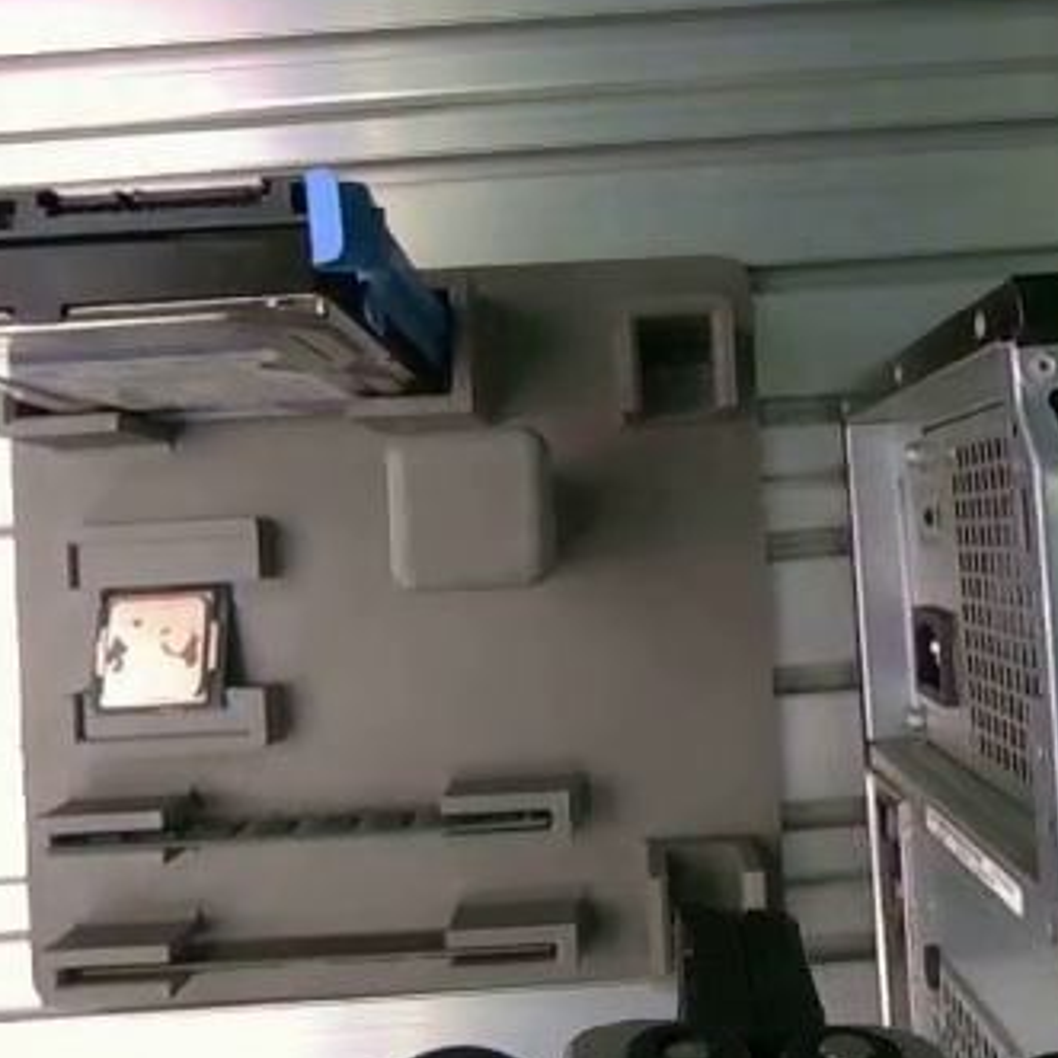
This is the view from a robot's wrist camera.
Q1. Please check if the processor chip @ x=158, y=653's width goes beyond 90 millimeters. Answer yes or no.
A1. no

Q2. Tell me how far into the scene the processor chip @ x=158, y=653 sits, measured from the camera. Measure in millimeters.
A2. Depth: 356 millimeters.

